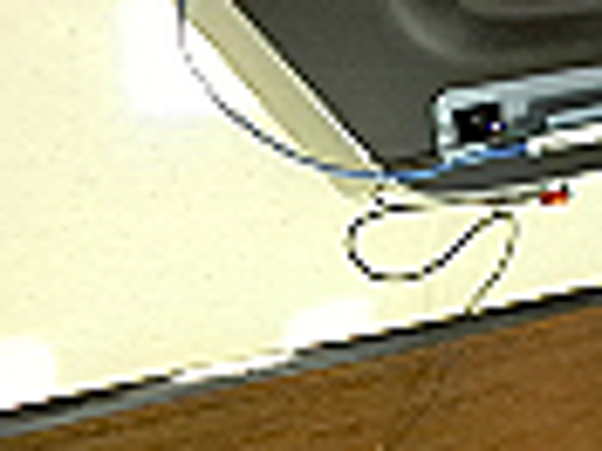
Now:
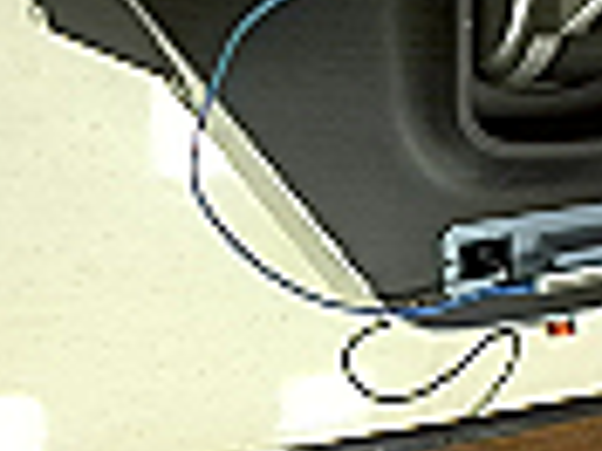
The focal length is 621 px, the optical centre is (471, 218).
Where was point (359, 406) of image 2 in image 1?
[366, 302]
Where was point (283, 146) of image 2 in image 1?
[270, 10]
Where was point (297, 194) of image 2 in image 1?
[290, 63]
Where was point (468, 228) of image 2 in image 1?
[461, 92]
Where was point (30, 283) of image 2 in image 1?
[29, 196]
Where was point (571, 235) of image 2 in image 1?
[562, 99]
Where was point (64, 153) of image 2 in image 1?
[46, 61]
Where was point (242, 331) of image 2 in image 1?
[244, 236]
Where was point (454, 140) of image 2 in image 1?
[442, 2]
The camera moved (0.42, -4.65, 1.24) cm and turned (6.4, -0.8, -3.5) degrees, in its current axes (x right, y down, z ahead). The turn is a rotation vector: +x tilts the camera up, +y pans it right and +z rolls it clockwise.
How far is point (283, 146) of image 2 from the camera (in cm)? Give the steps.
Same point in image 1: (270, 10)
Lens distortion: small
With the camera's turn undone = (270, 10) rotated by (-6.4, 0.8, 3.5) degrees = (296, 74)
Parallax in y = 74 - 146 = -72 px
Pixels from centre = 74 - 218 = -144 px
Depth = (focal length * move down - pixels from centre * move ahead) / parallax = (621 * (-4.65) - (-144) * 1.24) / (-72) = (-2887.65 - (-178.56)) / (-72) = -2709.09 / (-72) = 37.6 cm
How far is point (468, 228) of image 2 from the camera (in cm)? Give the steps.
Same point in image 1: (461, 92)
Lens distortion: small
With the camera's turn undone = (461, 92) rotated by (-6.4, 0.8, 3.5) degrees = (475, 163)
Parallax in y = 163 - 228 = -65 px
Pixels from centre = 163 - 218 = -55 px
Depth = (focal length * move down - pixels from centre * move ahead) / parallax = (621 * (-4.65) - (-55) * 1.24) / (-65) = (-2887.65 - (-68.2)) / (-65) = -2819.45 / (-65) = 43.4 cm
